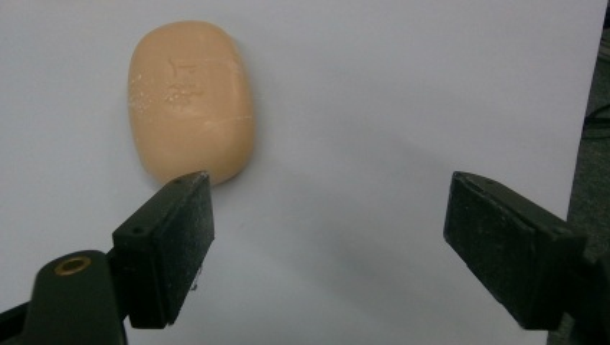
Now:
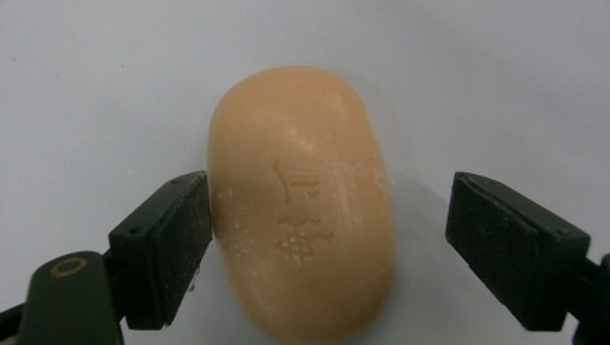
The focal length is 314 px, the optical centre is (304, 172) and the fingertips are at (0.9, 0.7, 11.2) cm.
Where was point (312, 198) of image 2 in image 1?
[191, 74]
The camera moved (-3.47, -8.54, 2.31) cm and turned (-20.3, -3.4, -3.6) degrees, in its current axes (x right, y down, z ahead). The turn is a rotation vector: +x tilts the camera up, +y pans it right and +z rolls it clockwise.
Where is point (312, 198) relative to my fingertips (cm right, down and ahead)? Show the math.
In image 1: (191, 74)
Lens distortion: small
With the camera's turn undone = (191, 74) rotated by (20.3, 3.4, 3.6) degrees = (202, -74)
Disparity in y = -74 - 198 = -272 px
Pixels from centre = -74 - 172 = -246 px
Depth = (focal length × move down - pixels from centre × move ahead) / disparity = (314 × (-8.54) - (-246) × 2.31) / (-272) = (-2681.56 - (-568.26)) / (-272) = -2113.3 / (-272) = 7.8 cm
Right of the camera = (x - centre x) × depth / focal length = (312 - 304) × 7.8 / 314 = 0.2 cm
Down from the camera = (y - centre y) × depth / focal length = (198 - 172) × 7.8 / 314 = 0.6 cm
Offset = (right, down, depth) - fingertips = (0.2, 0.6, 7.8) - (0.9, 0.7, 11.2) = (-0.7, -0.1, -3.4) cm
Between the fingers? maybe
